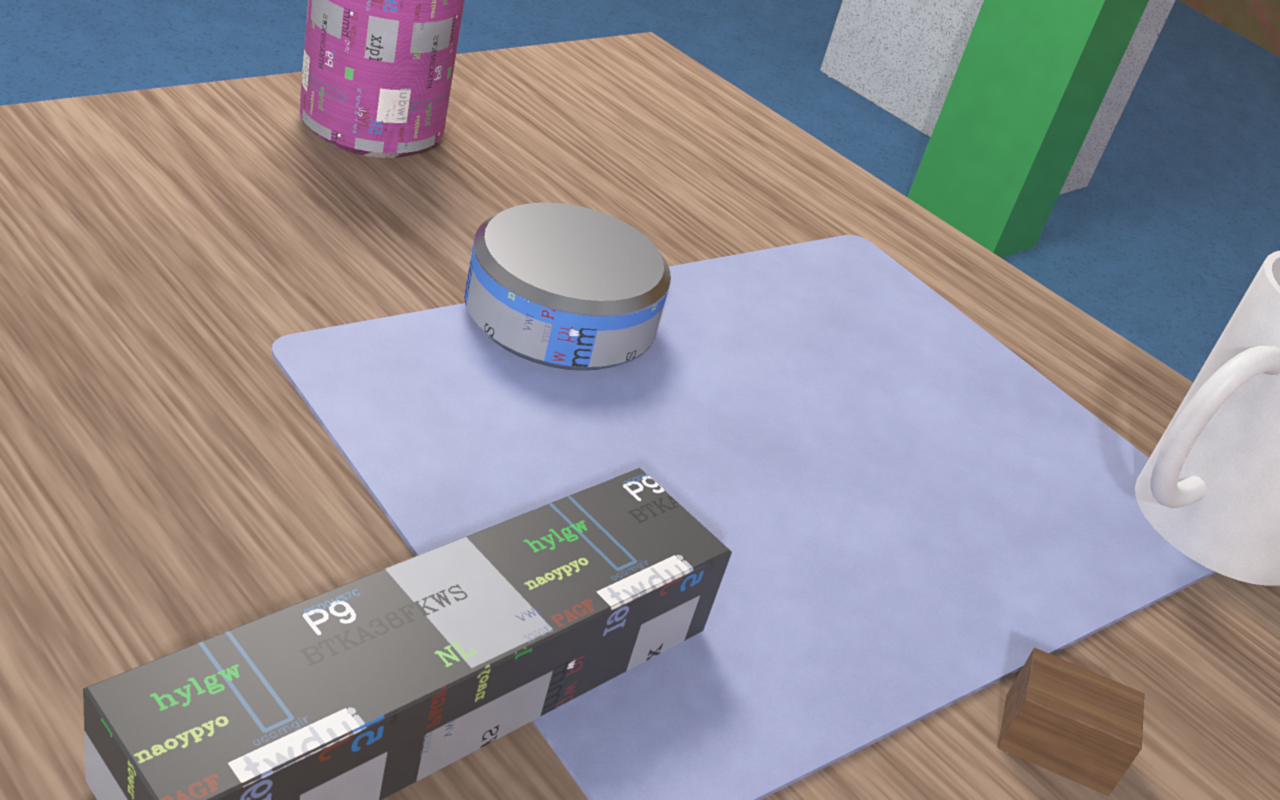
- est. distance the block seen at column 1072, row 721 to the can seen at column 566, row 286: 250 millimetres
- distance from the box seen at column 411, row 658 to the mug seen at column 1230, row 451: 337 millimetres
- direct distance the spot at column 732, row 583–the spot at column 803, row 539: 42 millimetres
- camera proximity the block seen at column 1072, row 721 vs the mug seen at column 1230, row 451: The block
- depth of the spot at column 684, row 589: 418 millimetres
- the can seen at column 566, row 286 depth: 536 millimetres
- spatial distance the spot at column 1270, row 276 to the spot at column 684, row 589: 265 millimetres
